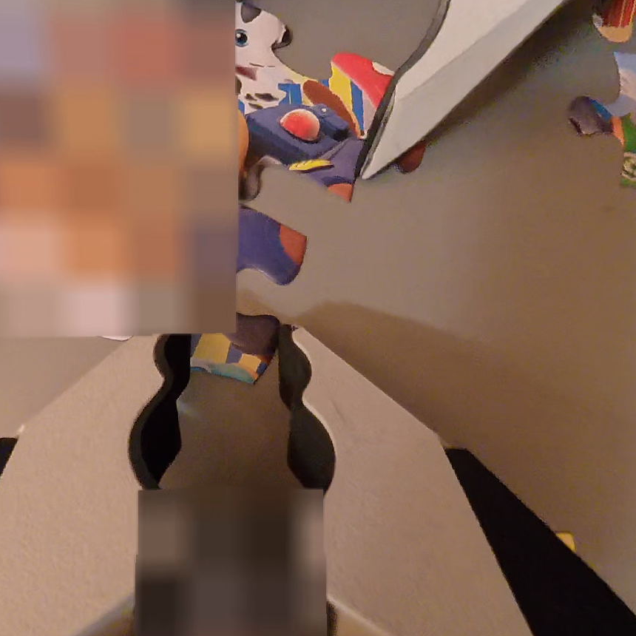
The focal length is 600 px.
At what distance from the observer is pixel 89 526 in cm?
7.4

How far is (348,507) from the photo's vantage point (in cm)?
8.2

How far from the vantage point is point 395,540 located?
7.7 cm

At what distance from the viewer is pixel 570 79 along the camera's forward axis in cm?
20.0

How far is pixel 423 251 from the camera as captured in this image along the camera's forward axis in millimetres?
172

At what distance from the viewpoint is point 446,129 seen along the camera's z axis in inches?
7.29

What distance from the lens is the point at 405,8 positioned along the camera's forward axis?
0.20 metres

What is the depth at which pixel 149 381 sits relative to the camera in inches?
4.12

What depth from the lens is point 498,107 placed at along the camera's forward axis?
19.1 cm
